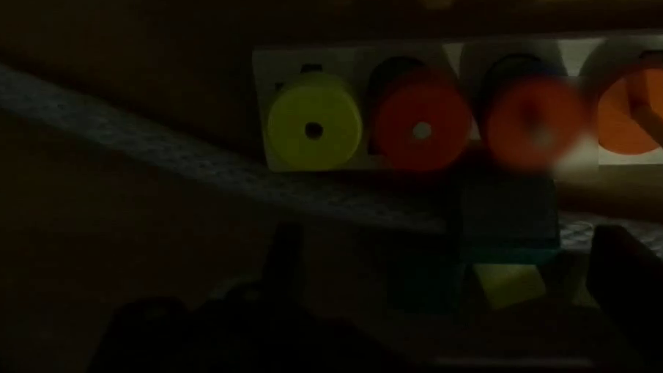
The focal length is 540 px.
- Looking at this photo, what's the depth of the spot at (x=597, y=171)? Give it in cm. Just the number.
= 23.5
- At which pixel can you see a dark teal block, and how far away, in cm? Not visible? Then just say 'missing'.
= (x=510, y=218), 21.4cm
